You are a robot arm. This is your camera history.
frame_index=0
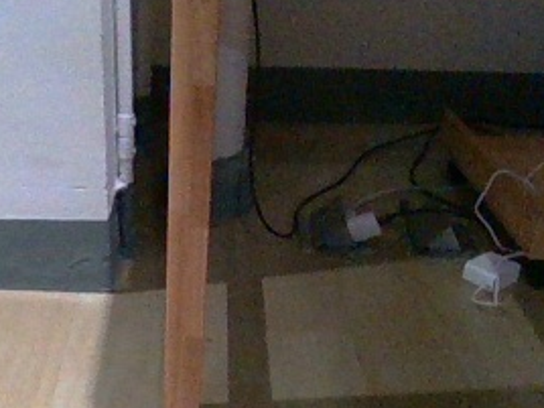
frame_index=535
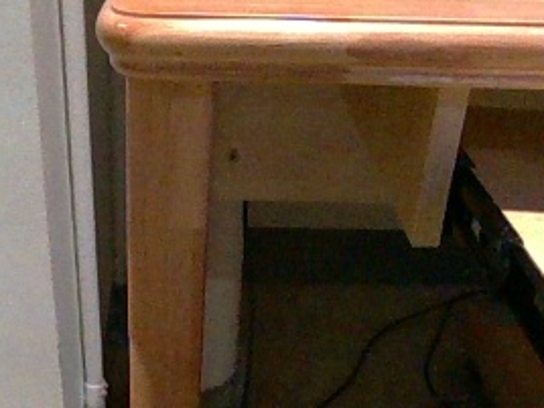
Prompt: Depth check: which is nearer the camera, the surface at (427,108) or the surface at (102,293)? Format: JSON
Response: {"estimate": "surface at (427,108)"}

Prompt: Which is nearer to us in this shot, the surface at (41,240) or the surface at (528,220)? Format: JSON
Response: {"estimate": "surface at (528,220)"}

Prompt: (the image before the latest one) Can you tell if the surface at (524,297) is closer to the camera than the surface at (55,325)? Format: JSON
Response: {"estimate": false}

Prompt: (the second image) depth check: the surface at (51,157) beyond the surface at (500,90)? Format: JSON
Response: {"estimate": true}

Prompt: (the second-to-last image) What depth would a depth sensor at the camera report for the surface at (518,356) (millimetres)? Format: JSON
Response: {"estimate_mm": 1048}

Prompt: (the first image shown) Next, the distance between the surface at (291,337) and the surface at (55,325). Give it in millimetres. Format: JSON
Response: {"estimate_mm": 304}

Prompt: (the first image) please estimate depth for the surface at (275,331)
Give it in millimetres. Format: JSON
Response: {"estimate_mm": 1052}

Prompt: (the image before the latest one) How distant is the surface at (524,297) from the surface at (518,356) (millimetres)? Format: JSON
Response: {"estimate_mm": 149}

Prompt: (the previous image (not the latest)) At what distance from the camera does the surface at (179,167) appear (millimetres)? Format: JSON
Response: {"estimate_mm": 746}

